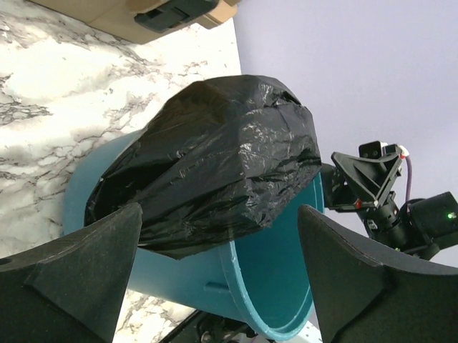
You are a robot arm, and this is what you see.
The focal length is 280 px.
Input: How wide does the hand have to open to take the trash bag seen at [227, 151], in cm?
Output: 11.6 cm
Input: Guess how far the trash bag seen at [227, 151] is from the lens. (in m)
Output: 0.187 m
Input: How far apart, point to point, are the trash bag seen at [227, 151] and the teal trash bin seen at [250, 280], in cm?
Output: 22.6 cm
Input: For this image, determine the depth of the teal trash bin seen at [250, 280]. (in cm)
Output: 35.4 cm
